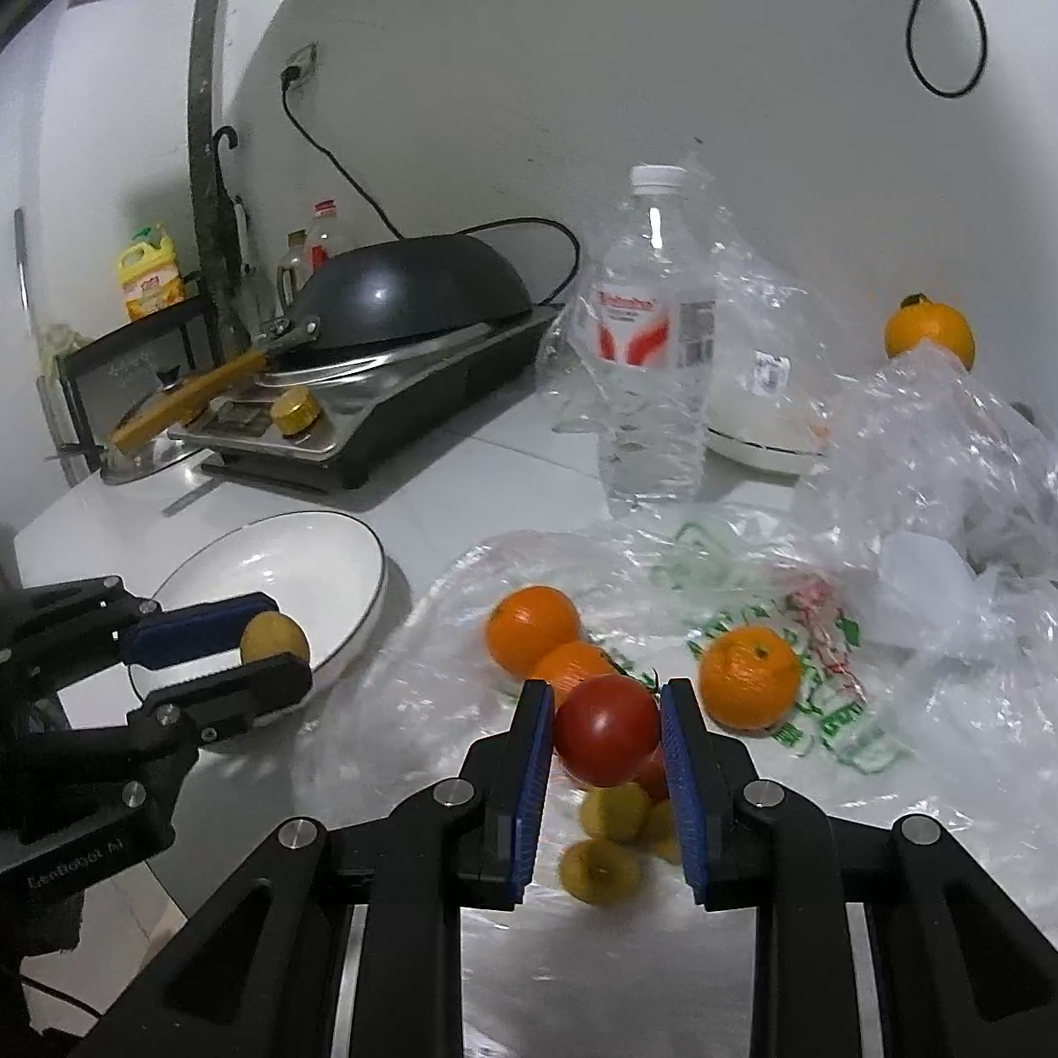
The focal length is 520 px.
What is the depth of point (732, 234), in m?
0.401
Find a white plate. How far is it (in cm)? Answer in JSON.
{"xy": [317, 562], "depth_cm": 30.4}
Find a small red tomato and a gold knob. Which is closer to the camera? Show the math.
Small red tomato: pixel (605, 738), depth ≈ 11.0 cm
Gold knob: pixel (294, 412), depth ≈ 32.4 cm
Compare the depths: 11.0 < 32.4
Closer: small red tomato
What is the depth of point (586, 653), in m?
0.207
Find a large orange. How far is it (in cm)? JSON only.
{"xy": [747, 673], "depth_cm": 20.1}
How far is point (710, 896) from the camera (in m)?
0.065
